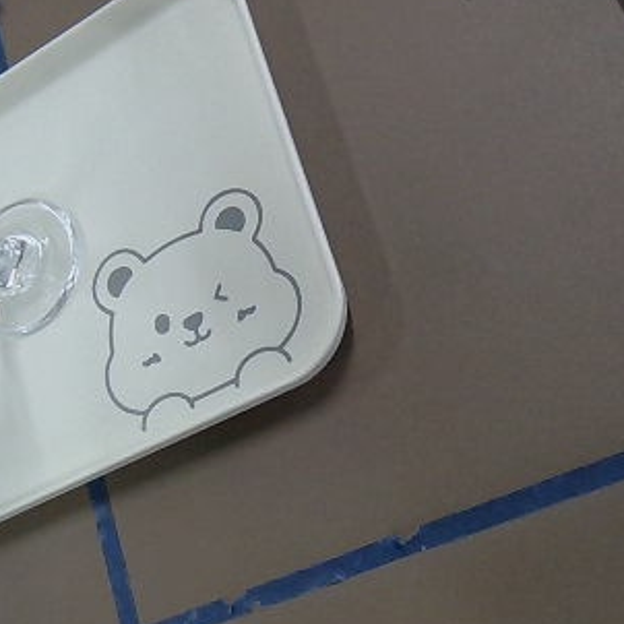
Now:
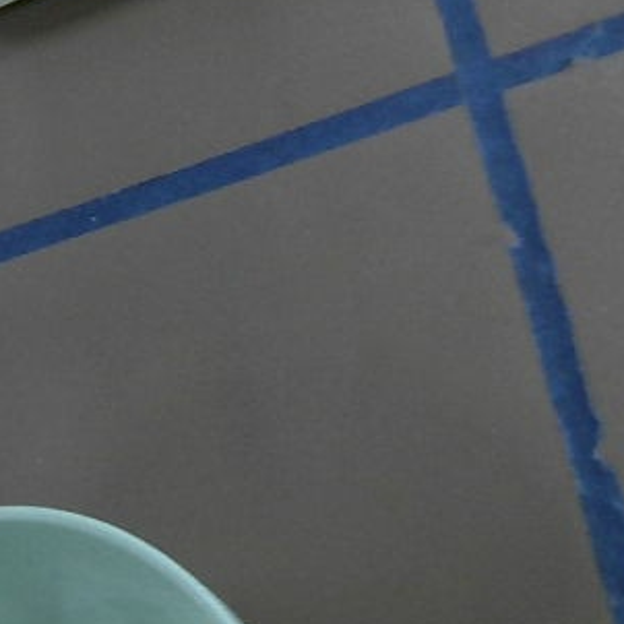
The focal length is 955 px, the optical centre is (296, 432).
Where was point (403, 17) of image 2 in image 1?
[96, 595]
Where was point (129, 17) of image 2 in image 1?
out of view
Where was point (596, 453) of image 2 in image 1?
out of view
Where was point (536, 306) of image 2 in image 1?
out of view
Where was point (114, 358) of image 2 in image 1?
out of view
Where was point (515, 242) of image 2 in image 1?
out of view
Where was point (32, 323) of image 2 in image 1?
out of view
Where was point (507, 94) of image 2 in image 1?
out of view
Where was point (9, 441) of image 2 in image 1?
out of view
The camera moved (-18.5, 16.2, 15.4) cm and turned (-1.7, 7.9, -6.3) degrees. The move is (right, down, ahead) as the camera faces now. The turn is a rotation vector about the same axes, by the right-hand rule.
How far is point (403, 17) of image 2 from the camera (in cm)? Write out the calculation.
Same point in image 1: (96, 595)
Lens distortion: small
Without the rotation = (96, 595) rotated by (1.7, -7.9, 6.3) degrees = (-61, 541)
Disparity in y = 541 - 17 = 524 px
Pixels from centre = 541 - 432 = 109 px
Depth = (focal length × move down - pixels from centre × move ahead) / disparity = (955 × 16.2 - 109 × 15.4) / 524 = (15471 - 1678.6) / 524 = 13792.4 / 524 = 26.3 cm
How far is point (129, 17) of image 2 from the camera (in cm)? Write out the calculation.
Same point in image 1: out of view, so can't triangulate
Depth ≈ 28.9 cm
